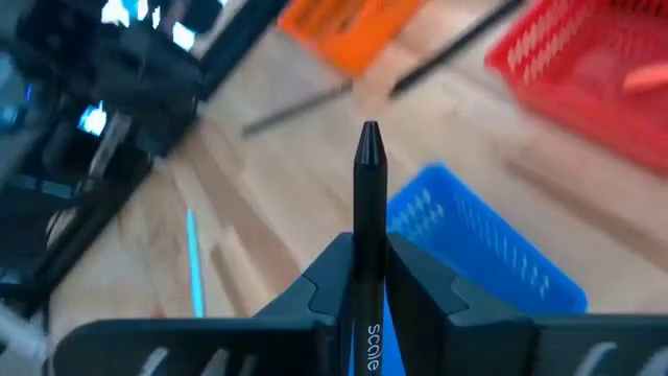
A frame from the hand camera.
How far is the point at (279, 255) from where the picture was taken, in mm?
Along the camera's viewing axis, the point at (279, 255) is 325 mm out.
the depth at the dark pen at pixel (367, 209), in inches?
The dark pen at pixel (367, 209) appears at a camera distance of 3.6 in.
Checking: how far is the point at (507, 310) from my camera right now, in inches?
The distance from the camera to the point at (507, 310) is 2.4 in.
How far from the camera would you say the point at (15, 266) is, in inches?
Relative to the camera, the point at (15, 266) sits at a depth of 20.8 in.
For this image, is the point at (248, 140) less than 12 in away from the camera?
No.
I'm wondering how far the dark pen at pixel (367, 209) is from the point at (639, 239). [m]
The straight-line distance between the point at (639, 239) and the dark pen at pixel (367, 209) is 0.193 m.
